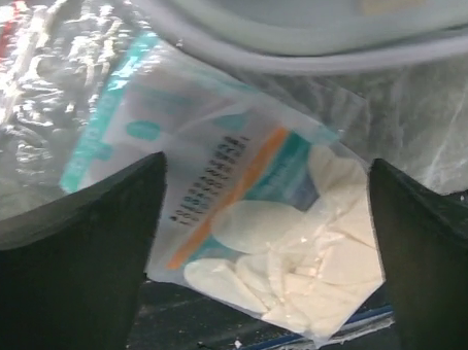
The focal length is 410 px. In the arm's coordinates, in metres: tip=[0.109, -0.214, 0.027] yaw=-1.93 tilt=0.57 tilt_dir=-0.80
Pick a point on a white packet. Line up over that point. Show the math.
White packet: at (266, 228)
Where the gripper would land: (257, 146)
Offset right in the image: about 0.003 m
Offset up in the image: about -0.040 m
Image right, in the arm's axes = (cos(yaw), sin(yaw)) = (cos(-1.93), sin(-1.93)) = (-0.352, -0.936)
Image up, in the arm's axes = (-sin(yaw), cos(yaw)) = (0.936, -0.352)
Move = offset right * image right + offset up * image up = 0.003 * (-0.352, -0.936) + (-0.040) * (0.936, -0.352) = (-0.038, 0.011) m
Goal = tip + move = (0.109, -0.214) + (-0.038, 0.011) = (0.071, -0.203) m
Length of the move = sqrt((-0.038)^2 + 0.011^2) = 0.040 m
Lined up before the move (within 0.02 m)? 0.040 >= 0.02, so no
